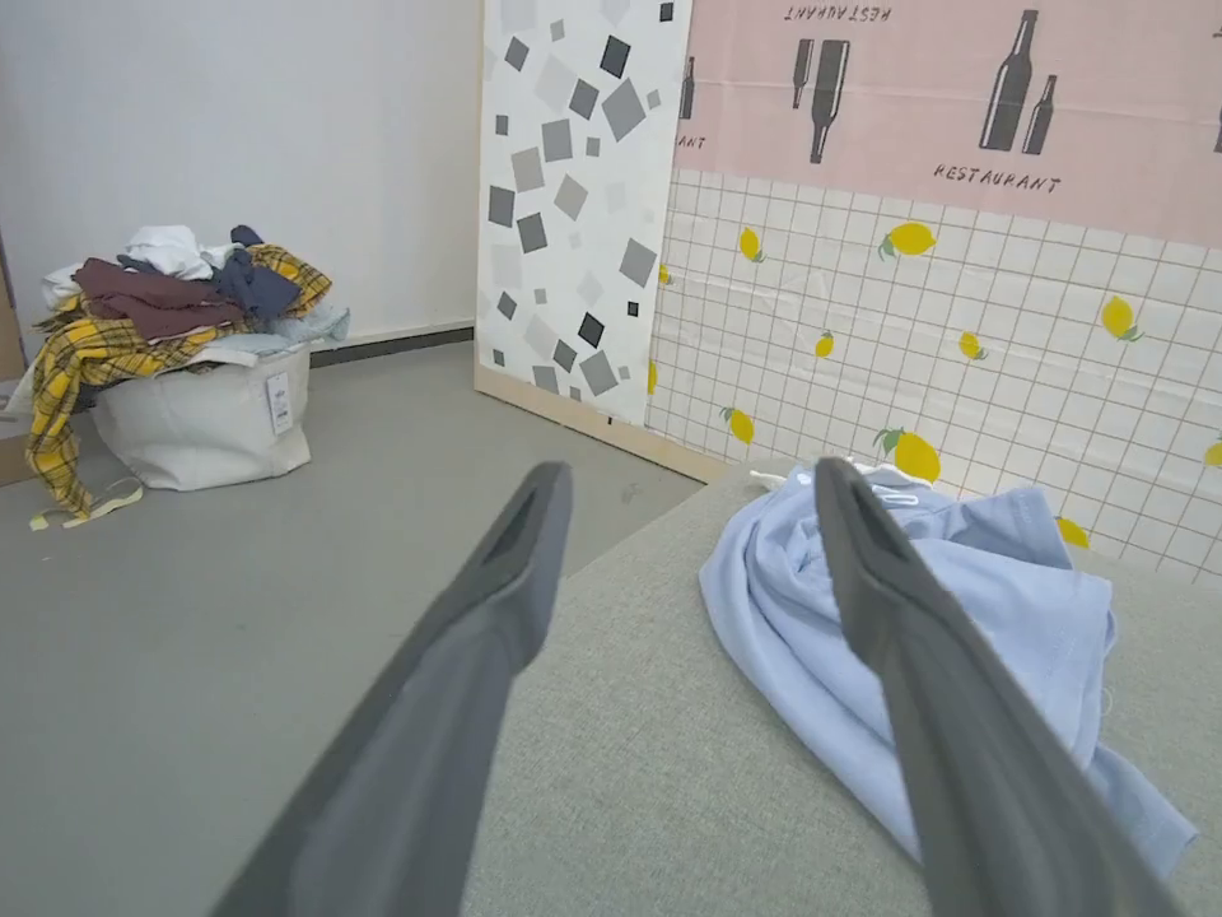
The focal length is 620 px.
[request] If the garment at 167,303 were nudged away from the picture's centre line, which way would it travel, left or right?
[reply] Left.
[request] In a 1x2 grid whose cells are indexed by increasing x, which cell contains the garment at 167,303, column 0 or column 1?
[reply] Column 0.
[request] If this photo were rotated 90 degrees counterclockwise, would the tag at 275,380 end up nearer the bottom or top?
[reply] Bottom.
